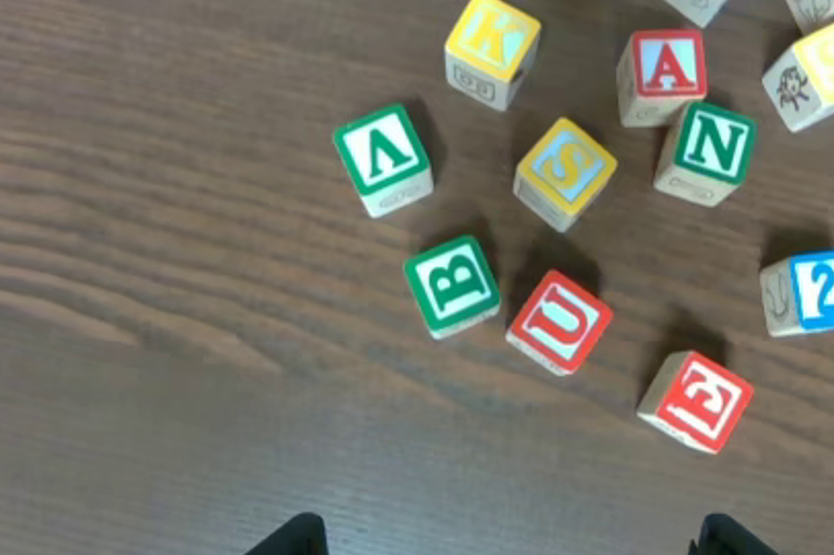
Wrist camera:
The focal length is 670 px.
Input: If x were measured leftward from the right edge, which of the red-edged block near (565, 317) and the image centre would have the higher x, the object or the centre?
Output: The centre
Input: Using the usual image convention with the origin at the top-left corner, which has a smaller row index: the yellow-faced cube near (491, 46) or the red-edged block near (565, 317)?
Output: The yellow-faced cube
